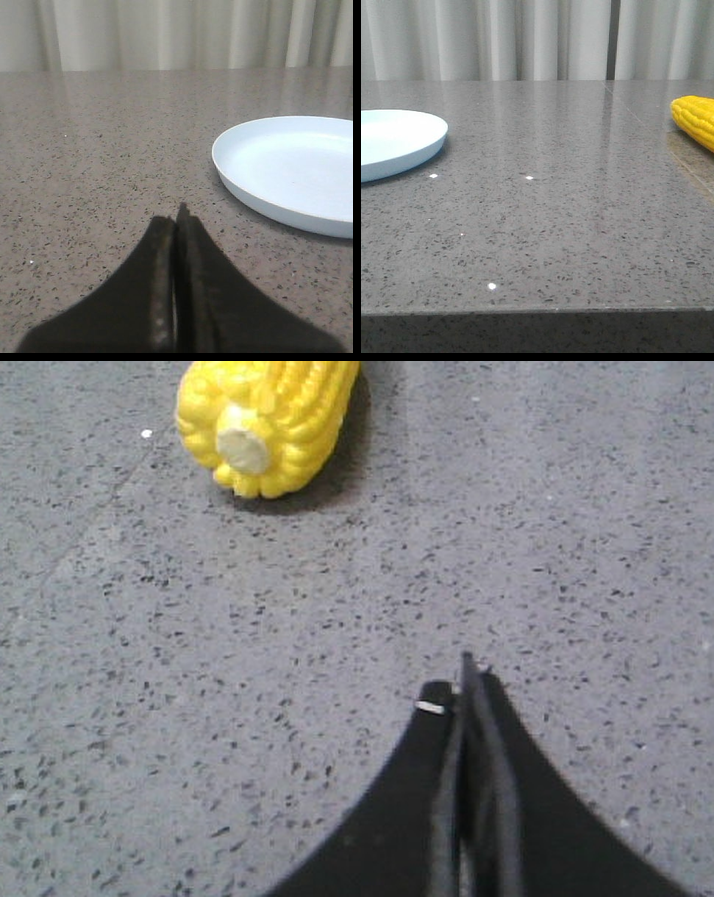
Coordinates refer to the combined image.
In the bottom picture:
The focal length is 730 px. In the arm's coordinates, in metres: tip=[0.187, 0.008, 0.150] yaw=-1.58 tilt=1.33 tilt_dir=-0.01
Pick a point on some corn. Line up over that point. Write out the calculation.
Corn: pixel (278, 378)
Spot straight below the gripper: (477, 889)
Gap right in the image ≈ -0.054 m
Gap up in the image ≈ 0.136 m
Image right, in the arm's axes = (cos(yaw), sin(yaw)) = (cos(-1.58), sin(-1.58)) = (-0.009, -1.000)
Image up, in the arm's axes = (-sin(yaw), cos(yaw)) = (1.000, -0.009)
Move = gap right × image right + gap up × image up = -0.054 × (-0.009, -1.000) + 0.136 × (1.000, -0.009) = (0.136, 0.053) m
Target = tip + move = (0.187, 0.008) + (0.136, 0.053) = (0.323, 0.061) m
Length of the move = √(0.136² + 0.053²) = 0.146 m
Lined up before the move (within 0.02 m)? 0.146 ≥ 0.02, so no
